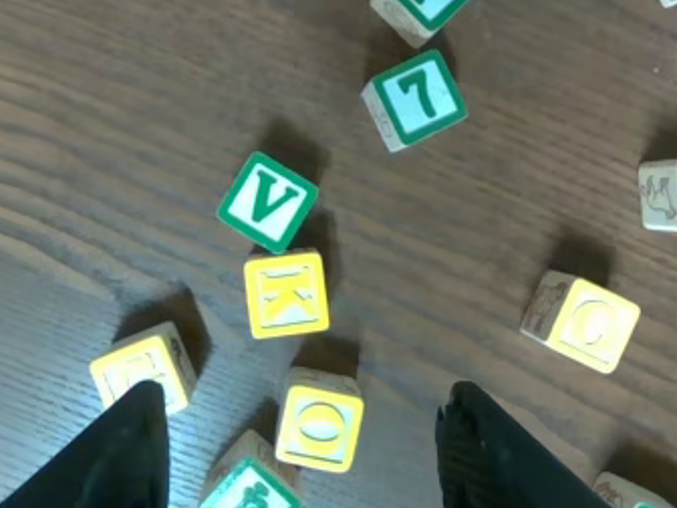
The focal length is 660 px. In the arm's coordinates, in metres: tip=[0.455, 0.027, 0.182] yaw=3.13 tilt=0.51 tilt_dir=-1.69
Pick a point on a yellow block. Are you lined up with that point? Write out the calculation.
Yellow block: at (287, 299)
Going straight down, the gripper lands at: (272, 296)
Offset right in the picture: about 0.006 m
Offset up in the picture: about -0.001 m
Picture right, in the arm's axes = (cos(yaw), sin(yaw)) = (cos(3.13), sin(3.13)) = (-1.000, 0.012)
Picture up, in the arm's axes = (-sin(yaw), cos(yaw)) = (-0.012, -1.000)
Move = offset right * picture right + offset up * picture up = 0.006 * (-1.000, 0.012) + (-0.001) * (-0.012, -1.000) = (-0.006, 0.001) m
New position = tip + move = (0.455, 0.027) + (-0.006, 0.001) = (0.449, 0.028) m
Distance to move = sqrt((-0.006)^2 + 0.001^2) = 0.006 m
Lined up (within 0.02 m)? 0.006 < 0.02, so yes
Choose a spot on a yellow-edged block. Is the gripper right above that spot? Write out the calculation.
Yellow-edged block: at (323, 408)
Going straight down, the gripper lands at: (272, 296)
Offset right in the picture: about 0.020 m
Offset up in the picture: about -0.043 m
Picture right, in the arm's axes = (cos(yaw), sin(yaw)) = (cos(3.13), sin(3.13)) = (-1.000, 0.012)
Picture up, in the arm's axes = (-sin(yaw), cos(yaw)) = (-0.012, -1.000)
Move = offset right * picture right + offset up * picture up = 0.020 * (-1.000, 0.012) + (-0.043) * (-0.012, -1.000) = (-0.019, 0.043) m
New position = tip + move = (0.455, 0.027) + (-0.019, 0.043) = (0.436, 0.070) m
Distance to move = sqrt((-0.019)^2 + 0.043^2) = 0.047 m
Lined up (within 0.02 m)? 0.047 >= 0.02, so no
